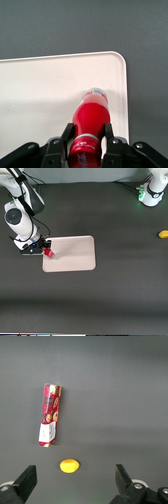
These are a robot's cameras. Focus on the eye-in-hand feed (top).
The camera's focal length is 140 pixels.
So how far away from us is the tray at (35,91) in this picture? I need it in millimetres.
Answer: The tray at (35,91) sits 354 mm from the camera.
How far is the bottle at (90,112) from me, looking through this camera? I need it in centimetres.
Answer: The bottle at (90,112) sits 16.4 cm from the camera.
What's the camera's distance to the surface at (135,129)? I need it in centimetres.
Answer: The surface at (135,129) has a depth from the camera of 32.9 cm.
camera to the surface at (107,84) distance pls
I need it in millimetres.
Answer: The estimated depth of the surface at (107,84) from the camera is 324 mm.
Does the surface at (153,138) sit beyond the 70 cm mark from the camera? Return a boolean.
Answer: false
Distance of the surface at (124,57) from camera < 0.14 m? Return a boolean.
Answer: false
